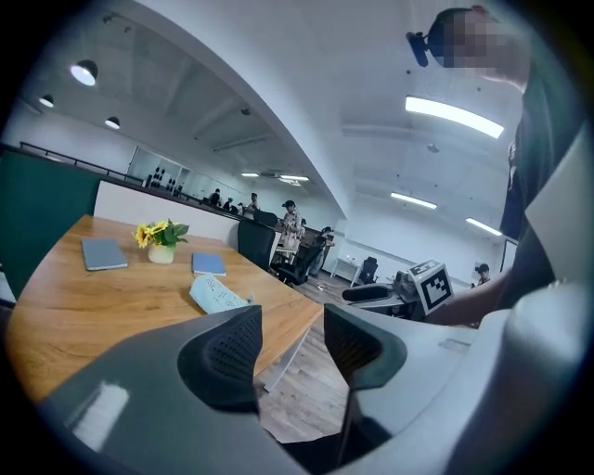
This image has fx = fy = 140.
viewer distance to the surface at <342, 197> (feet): 11.7
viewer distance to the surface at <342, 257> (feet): 14.7
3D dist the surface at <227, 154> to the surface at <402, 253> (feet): 24.0
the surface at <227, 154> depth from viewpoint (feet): 16.1
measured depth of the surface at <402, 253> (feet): 12.1
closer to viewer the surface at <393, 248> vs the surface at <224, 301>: surface at <224, 301>
